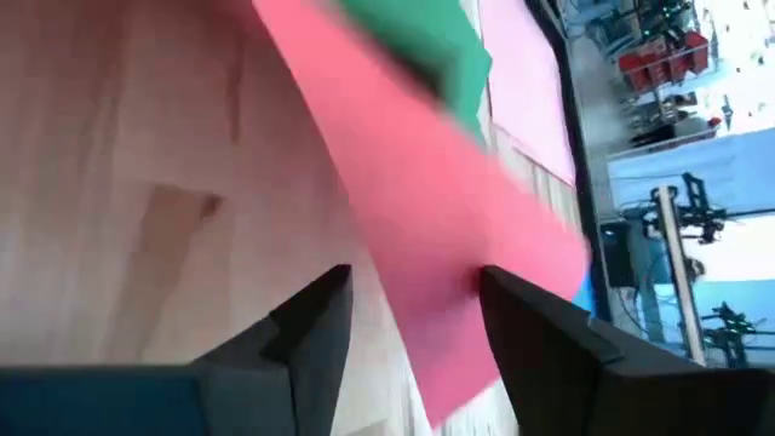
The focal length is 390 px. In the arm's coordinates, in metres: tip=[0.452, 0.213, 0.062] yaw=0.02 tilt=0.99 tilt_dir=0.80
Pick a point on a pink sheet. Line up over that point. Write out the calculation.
Pink sheet: at (448, 219)
Where the gripper would land: (424, 285)
Offset right in the picture: about 0.001 m
Offset up in the picture: about 0.018 m
Picture right, in the arm's axes = (cos(yaw), sin(yaw)) = (cos(0.02), sin(0.02)) = (1.000, 0.020)
Picture up, in the arm's axes = (-sin(yaw), cos(yaw)) = (-0.020, 1.000)
Move = offset right * picture right + offset up * picture up = 0.001 * (1.000, 0.020) + 0.018 * (-0.020, 1.000) = (0.001, 0.018) m
New position = tip + move = (0.452, 0.213) + (0.001, 0.018) = (0.453, 0.231) m
Distance to move = sqrt(0.001^2 + 0.018^2) = 0.018 m
Already lined up (within 0.02 m)? 0.018 < 0.02, so yes
